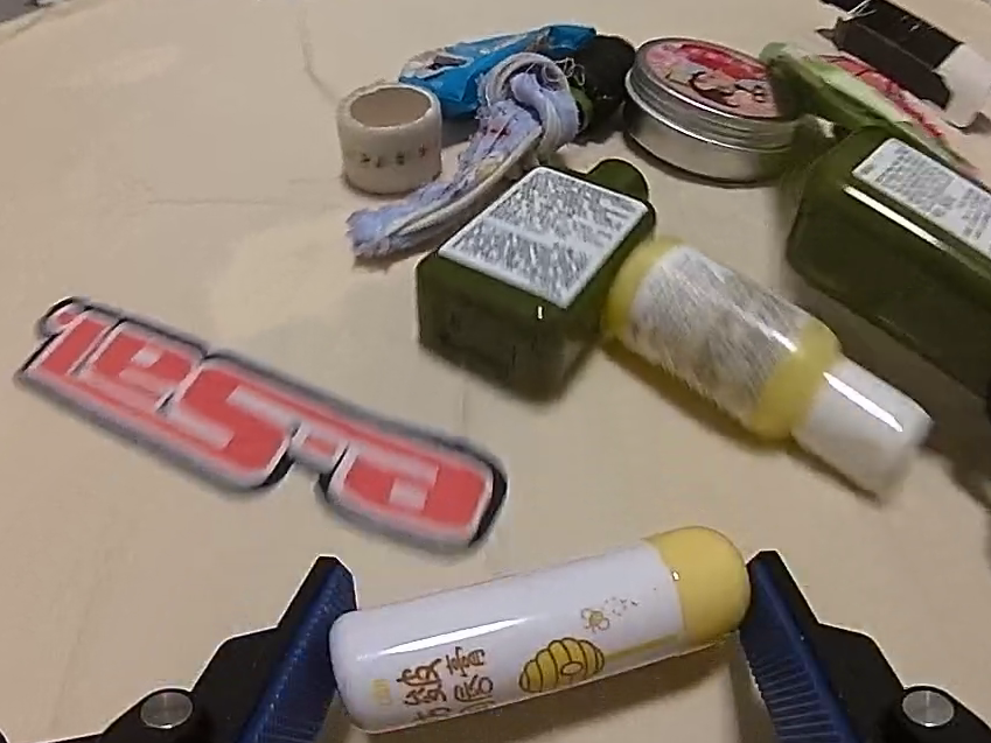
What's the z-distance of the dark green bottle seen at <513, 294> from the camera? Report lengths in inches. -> 6.4 in
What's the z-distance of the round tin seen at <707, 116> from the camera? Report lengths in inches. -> 9.0 in
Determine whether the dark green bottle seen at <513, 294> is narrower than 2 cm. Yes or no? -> No
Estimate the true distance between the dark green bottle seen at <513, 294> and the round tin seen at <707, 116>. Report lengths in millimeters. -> 115 mm
